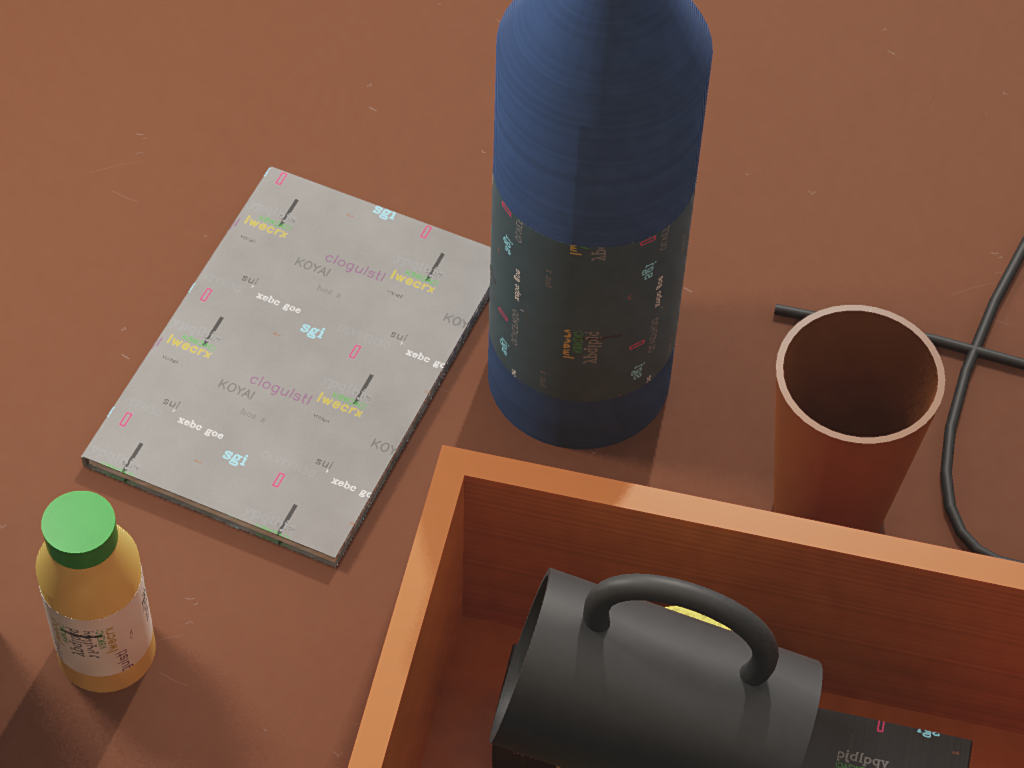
> checking depth order, the mug at (652, 680) or the cup at (856, 396) nearer the camera?
The mug.
> please estimate depth for the bottle at (94, 594)
105.6 cm.
> Compute the depth of the book at (296, 366) in camera coordinates.
121.1 cm.
> depth of the point at (915, 401)
112.3 cm.
> Please compute the straight-line distance between the cup at (856, 396) and the bottle at (94, 594).
35.3 cm.
